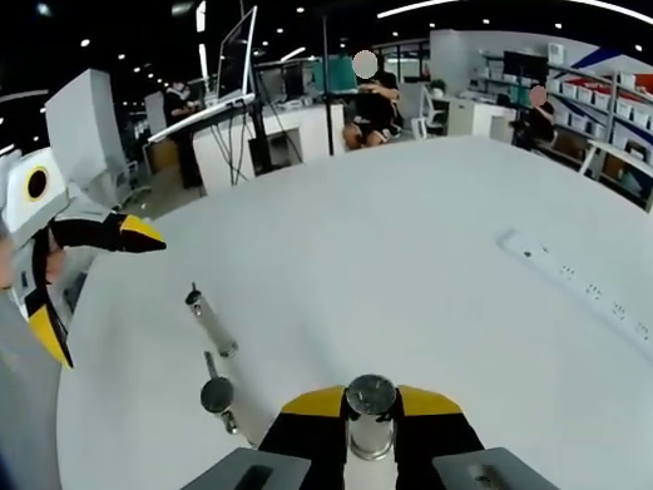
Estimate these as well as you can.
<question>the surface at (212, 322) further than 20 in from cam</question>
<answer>no</answer>
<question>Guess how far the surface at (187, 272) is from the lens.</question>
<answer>11.8 in</answer>
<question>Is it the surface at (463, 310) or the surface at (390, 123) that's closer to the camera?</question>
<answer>the surface at (463, 310)</answer>
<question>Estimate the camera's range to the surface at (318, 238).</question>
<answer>12.6 in</answer>
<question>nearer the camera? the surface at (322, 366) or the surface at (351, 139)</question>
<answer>the surface at (322, 366)</answer>
